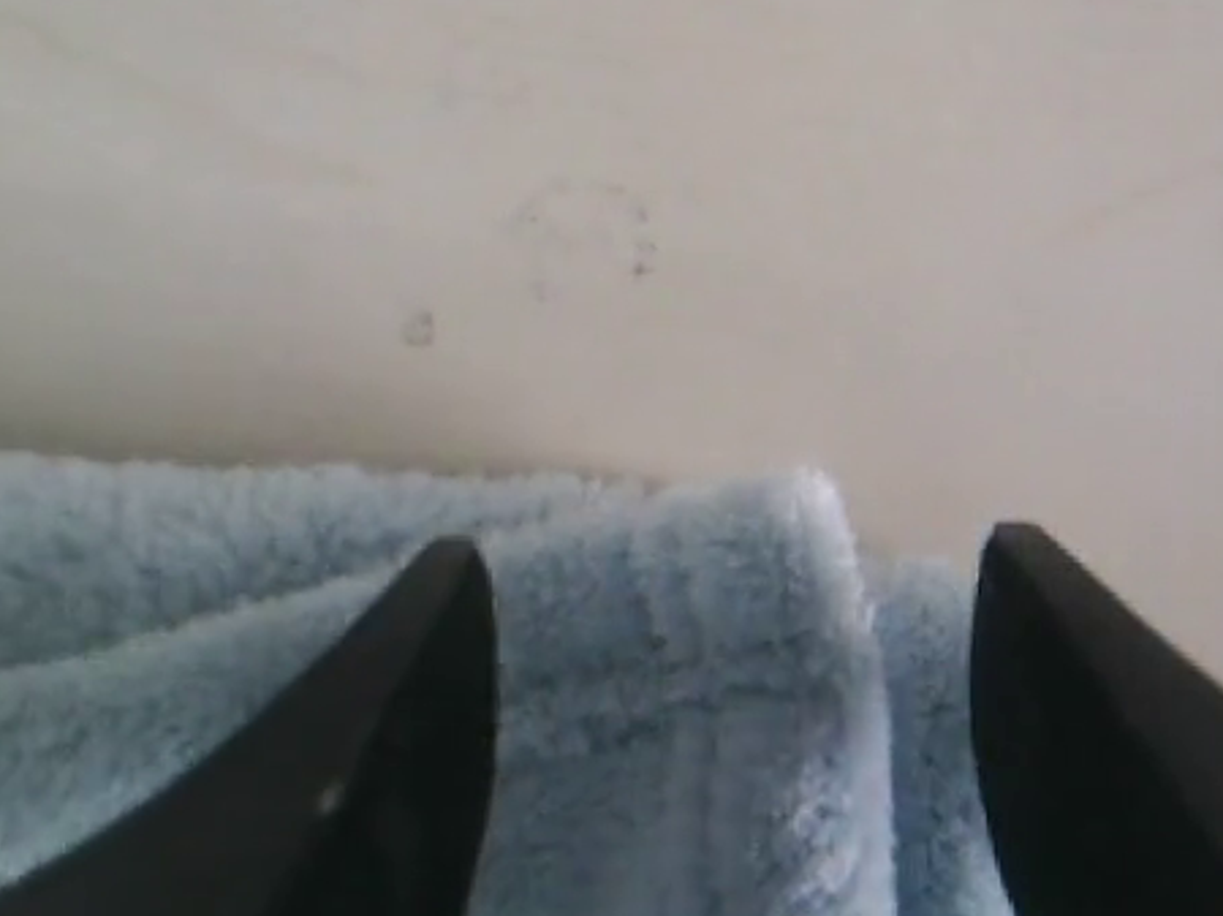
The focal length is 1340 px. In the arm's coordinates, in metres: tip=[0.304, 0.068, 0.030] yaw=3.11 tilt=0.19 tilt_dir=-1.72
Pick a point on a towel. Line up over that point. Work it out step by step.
Towel: pixel (680, 737)
Where the gripper would land: (720, 552)
Error right in the image ≈ -0.003 m
Error up in the image ≈ -0.018 m
Image right, in the arm's axes = (cos(yaw), sin(yaw)) = (cos(3.11), sin(3.11)) = (-1.000, 0.032)
Image up, in the arm's axes = (-sin(yaw), cos(yaw)) = (-0.032, -1.000)
Move = error right × image right + error up × image up = -0.003 × (-1.000, 0.032) + (-0.018) × (-0.032, -1.000) = (0.004, 0.018) m
Target = tip + move = (0.304, 0.068) + (0.004, 0.018) = (0.308, 0.086) m
Length of the move = √(0.004² + 0.018²) = 0.018 m
Lined up before the move (within 0.02 m)? 0.018 < 0.02, so yes
